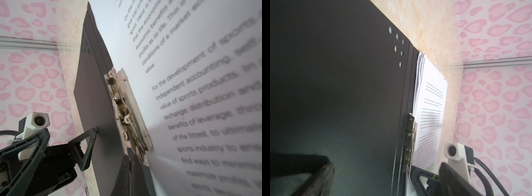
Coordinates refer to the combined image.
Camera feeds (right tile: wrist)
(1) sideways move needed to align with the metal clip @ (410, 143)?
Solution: Right by 44 millimetres.
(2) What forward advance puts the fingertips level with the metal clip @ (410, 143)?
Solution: 85 millimetres.
